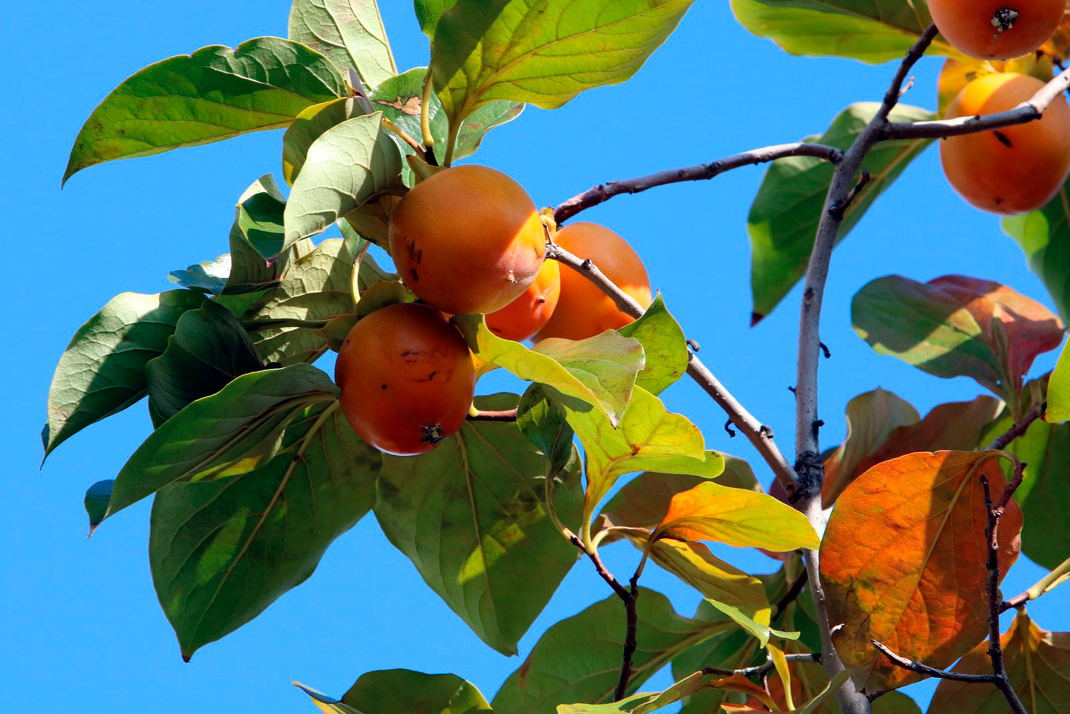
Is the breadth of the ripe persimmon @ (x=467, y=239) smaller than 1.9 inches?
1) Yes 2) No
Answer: 2
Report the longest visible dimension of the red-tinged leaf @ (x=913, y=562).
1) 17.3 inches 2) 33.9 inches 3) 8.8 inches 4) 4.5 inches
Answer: 4
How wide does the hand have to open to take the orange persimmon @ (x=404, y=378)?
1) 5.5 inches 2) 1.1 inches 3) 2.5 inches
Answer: 3
